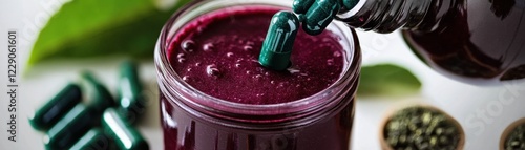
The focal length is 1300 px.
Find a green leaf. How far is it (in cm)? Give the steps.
Pixel: (386, 81)
Edge pixels: (359, 81), (420, 82)
Size in pixels = √((420 − 359)² + (82 − 81)²) = 61 px
Physical size ≈ 2.1 cm
Depth = focal length × physical size / size in pixels = 1300 × 2.1 / 61 = 44.8 cm
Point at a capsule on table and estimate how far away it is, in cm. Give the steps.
Pixel: (130, 92)
Edge pixels: (127, 61), (132, 123)
Size in pixels = √((132 − 127)² + (123 − 61)²) = 62 px
Physical size ≈ 2.1 cm
Depth = focal length × physical size / size in pixels = 1300 × 2.1 / 62 = 44.0 cm
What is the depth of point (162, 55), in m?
0.379
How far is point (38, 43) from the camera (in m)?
0.453
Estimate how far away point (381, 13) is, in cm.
37.4
